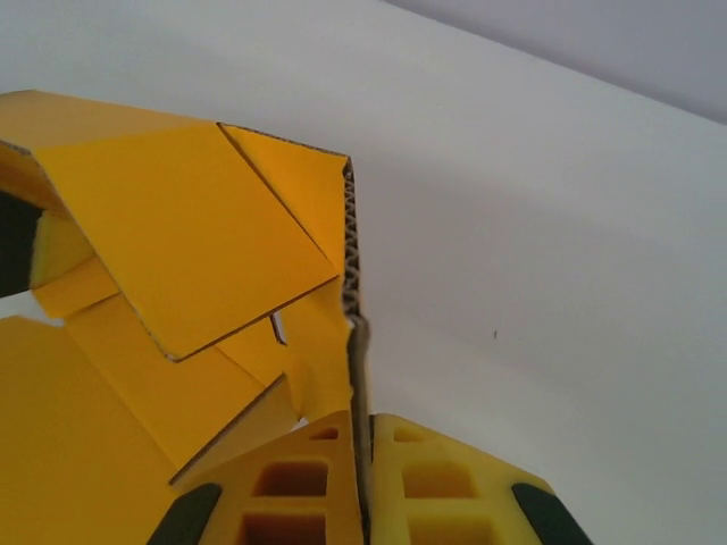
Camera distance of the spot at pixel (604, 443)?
11in

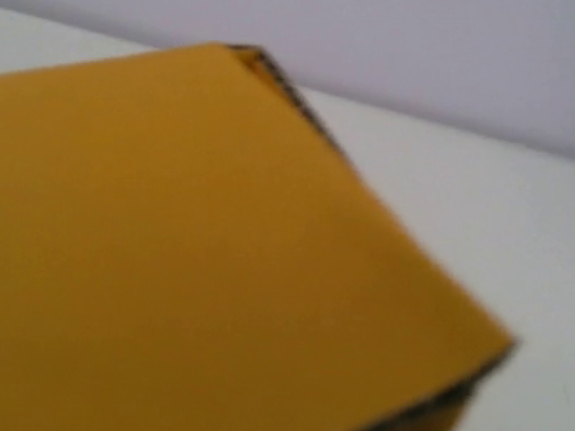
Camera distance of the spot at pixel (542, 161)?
21in

